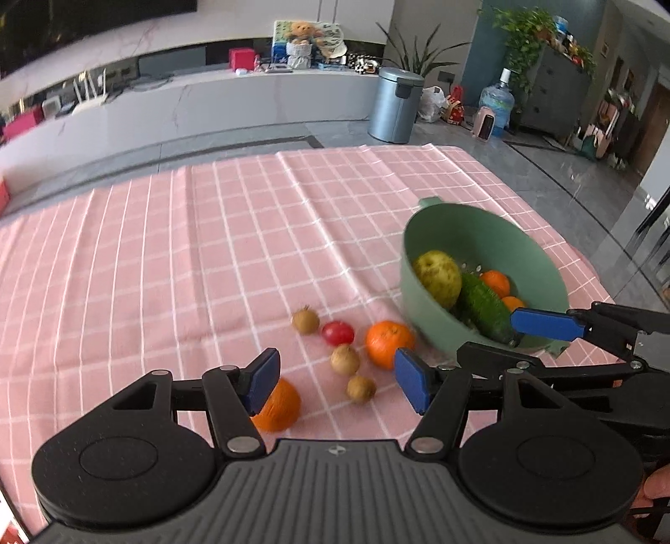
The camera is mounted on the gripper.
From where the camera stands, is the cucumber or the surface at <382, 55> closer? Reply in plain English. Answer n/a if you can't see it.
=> I'd say the cucumber.
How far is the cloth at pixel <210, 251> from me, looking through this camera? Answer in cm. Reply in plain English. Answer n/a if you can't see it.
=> The cloth at pixel <210, 251> sits about 35.2 cm away.
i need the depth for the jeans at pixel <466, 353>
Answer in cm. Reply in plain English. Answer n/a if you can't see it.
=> n/a
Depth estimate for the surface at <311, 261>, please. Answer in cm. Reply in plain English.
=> That's 36.2 cm.
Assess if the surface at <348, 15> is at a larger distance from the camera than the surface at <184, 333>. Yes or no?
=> Yes
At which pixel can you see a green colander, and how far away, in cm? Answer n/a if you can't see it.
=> <494, 234>, 35.2 cm
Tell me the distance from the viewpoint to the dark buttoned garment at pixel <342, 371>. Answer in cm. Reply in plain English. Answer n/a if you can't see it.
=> n/a
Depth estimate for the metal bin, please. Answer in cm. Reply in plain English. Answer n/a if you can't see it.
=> It's roughly 141.6 cm from the lens.
